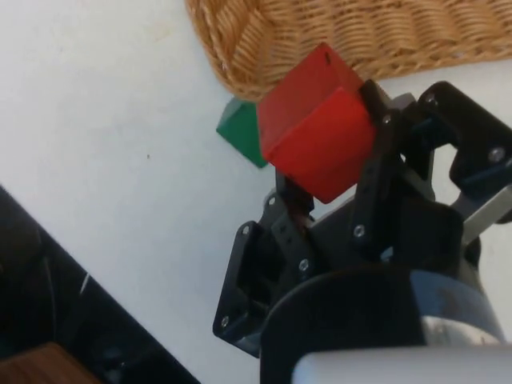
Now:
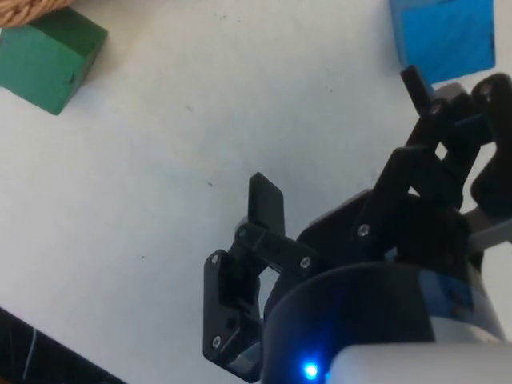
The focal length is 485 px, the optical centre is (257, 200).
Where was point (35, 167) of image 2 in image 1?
[202, 196]
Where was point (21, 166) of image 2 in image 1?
[190, 192]
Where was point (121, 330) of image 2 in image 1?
[217, 340]
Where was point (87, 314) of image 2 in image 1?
[194, 320]
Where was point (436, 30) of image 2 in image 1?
out of view
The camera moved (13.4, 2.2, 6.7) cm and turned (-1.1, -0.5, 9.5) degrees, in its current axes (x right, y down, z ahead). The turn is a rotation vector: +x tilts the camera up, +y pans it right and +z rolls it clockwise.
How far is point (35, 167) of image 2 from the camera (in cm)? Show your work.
Match in image 1: (202, 196)
Lens distortion: small
Corrected for the turn = (202, 196) rotated by (1.1, 0.5, -9.5) degrees = (206, 196)
Disparity in x = 206 - 35 = 171 px
Pixels from centre = 206 - 257 = -51 px
Depth = (focal length · move right - pixels from centre · move ahead) / disparity = (485 · 13.4 - (-51) · 6.7) / 171 = (6499 - (-341.7)) / 171 = 6840.7 / 171 = 40.0 cm
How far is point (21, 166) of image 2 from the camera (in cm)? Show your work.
Match in image 1: (190, 192)
Lens distortion: small
Corrected for the turn = (190, 192) rotated by (1.1, 0.5, -9.5) degrees = (193, 194)
Disparity in x = 193 - 21 = 172 px
Pixels from centre = 193 - 257 = -64 px
Depth = (focal length · move right - pixels from centre · move ahead) / disparity = (485 · 13.4 - (-64) · 6.7) / 172 = (6499 - (-428.8)) / 172 = 6927.8 / 172 = 40.3 cm
